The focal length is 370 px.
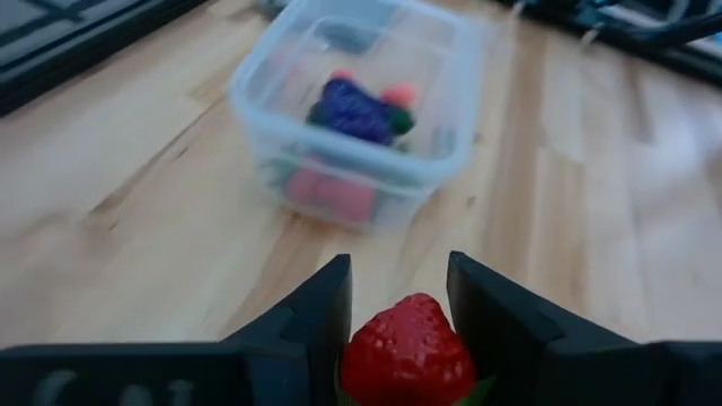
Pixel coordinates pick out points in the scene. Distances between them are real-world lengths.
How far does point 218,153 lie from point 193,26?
16.5 centimetres

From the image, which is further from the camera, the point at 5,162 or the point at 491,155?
the point at 491,155

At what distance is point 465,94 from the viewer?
0.213 m

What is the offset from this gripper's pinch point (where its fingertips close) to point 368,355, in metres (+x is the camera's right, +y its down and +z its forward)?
(-0.009, 0.013, -0.032)

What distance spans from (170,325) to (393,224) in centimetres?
14.0

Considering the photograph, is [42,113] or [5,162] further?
[42,113]

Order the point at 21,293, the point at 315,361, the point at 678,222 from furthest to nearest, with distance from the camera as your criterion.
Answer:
the point at 678,222, the point at 21,293, the point at 315,361

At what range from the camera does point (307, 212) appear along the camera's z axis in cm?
23.5

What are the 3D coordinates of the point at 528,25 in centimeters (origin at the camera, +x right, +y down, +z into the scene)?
(22.9, -25.4, 50.7)

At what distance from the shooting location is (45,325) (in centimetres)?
17.2

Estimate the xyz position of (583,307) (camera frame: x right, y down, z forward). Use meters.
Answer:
(0.148, 0.068, 0.244)

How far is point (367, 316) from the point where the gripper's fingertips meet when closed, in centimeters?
10.9

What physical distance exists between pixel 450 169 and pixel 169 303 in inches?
6.25

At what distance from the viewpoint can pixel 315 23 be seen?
0.899ft

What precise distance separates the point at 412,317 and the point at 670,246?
0.323m

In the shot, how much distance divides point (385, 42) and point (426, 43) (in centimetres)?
3.7

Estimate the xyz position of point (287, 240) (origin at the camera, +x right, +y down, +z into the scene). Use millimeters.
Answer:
(-48, 21, 227)

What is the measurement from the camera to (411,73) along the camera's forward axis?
369 millimetres

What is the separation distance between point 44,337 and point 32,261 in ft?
0.145

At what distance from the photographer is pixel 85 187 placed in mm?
218

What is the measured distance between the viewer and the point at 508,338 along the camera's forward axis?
6.9 centimetres

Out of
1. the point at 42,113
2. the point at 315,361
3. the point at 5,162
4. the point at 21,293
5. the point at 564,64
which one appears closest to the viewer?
the point at 315,361

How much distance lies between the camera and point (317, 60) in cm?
34.9

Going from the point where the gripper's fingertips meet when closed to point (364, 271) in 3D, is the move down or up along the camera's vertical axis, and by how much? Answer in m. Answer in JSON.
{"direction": "down", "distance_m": 0.021}

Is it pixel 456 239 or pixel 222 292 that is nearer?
pixel 222 292

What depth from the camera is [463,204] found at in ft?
0.908

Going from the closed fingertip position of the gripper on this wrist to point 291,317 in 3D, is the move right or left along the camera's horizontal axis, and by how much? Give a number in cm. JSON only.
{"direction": "left", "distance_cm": 2.4}
